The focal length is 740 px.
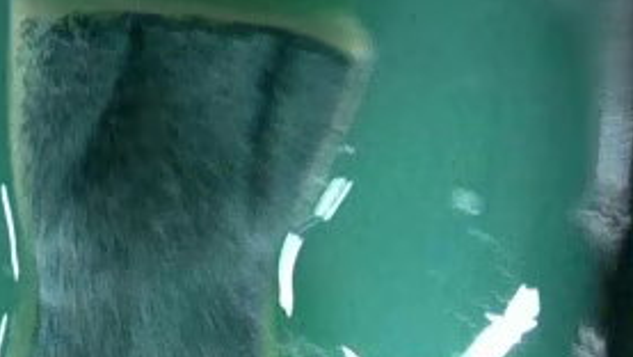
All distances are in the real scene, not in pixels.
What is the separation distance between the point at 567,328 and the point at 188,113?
3.69 inches

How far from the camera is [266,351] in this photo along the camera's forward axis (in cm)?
13.3

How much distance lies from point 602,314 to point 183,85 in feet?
0.33

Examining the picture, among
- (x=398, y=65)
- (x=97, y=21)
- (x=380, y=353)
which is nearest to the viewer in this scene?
(x=97, y=21)

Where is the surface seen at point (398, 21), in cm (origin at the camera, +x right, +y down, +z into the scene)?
(1.3, -2.6, 12.6)

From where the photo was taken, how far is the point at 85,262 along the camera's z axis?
0.375ft

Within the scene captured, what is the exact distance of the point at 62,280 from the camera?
4.55 inches

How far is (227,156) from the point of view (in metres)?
0.11

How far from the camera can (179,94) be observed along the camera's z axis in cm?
10.7

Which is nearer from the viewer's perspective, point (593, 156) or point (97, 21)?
point (97, 21)

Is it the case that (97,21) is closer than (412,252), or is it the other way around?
(97,21)

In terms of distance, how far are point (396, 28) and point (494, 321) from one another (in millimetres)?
64

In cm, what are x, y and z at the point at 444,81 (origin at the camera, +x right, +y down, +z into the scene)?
(2.1, -1.7, 13.3)

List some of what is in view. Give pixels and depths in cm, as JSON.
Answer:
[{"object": "sponge", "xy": [161, 216], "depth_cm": 11.3}]

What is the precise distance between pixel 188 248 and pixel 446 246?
0.05 metres

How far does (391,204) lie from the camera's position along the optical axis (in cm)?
14.1

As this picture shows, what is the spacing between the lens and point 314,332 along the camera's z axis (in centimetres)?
14.9

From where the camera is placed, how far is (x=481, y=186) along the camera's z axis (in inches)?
5.62
